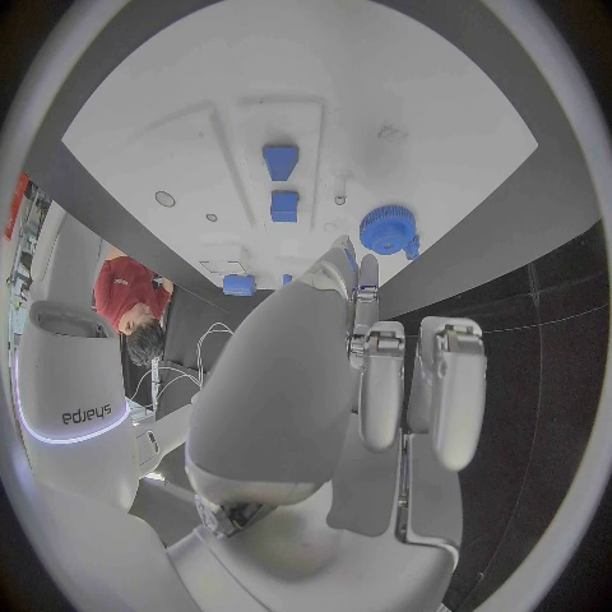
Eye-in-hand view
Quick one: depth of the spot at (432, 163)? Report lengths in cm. Around 9.5 cm.
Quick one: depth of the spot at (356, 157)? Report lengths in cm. Around 10.6 cm.
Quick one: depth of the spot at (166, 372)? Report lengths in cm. Around 105.9 cm.
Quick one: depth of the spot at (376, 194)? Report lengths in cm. Around 13.5 cm.
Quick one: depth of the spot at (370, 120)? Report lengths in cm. Around 8.0 cm.
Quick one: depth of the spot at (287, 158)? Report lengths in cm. Around 9.3 cm.
